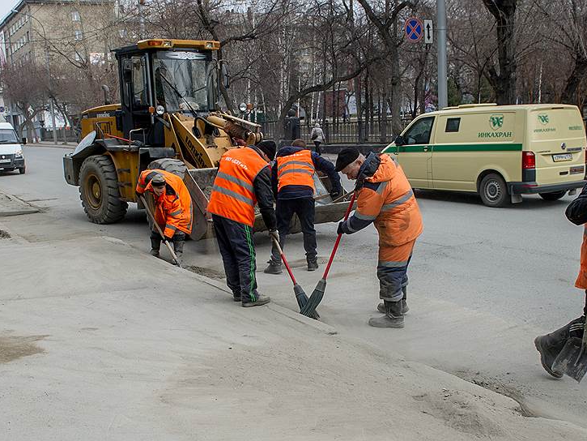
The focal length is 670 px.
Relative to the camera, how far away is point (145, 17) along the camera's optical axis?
98.4 ft

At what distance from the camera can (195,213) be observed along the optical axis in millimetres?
9222

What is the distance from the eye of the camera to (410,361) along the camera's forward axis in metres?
5.13

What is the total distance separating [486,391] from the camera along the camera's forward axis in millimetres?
4385

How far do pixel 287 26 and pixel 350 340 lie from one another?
24.9 meters

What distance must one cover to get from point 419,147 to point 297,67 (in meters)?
29.7

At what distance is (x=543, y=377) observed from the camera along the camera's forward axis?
16.1 feet

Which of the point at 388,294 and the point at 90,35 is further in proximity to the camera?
the point at 90,35

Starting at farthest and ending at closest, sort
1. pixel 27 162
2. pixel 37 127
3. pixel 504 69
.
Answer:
pixel 37 127 → pixel 27 162 → pixel 504 69

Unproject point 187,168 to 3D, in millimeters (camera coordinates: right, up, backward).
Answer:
(-1702, 838, -10756)

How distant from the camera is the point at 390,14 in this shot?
25.7m

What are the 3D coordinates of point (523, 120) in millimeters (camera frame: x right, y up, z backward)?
(4163, 1810, -12085)

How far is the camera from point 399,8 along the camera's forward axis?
951 inches

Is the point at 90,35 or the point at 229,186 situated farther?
the point at 90,35

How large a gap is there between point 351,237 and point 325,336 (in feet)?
16.8

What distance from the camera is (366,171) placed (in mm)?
5808

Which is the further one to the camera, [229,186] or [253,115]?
[253,115]

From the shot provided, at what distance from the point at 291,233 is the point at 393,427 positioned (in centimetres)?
657

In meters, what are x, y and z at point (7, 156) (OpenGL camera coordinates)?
(-10.71, 2.41, -25.18)

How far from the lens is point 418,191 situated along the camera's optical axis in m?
15.6

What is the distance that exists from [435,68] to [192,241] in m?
30.5

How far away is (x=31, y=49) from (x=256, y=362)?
242 ft

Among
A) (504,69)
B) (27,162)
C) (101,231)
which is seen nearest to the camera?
(101,231)
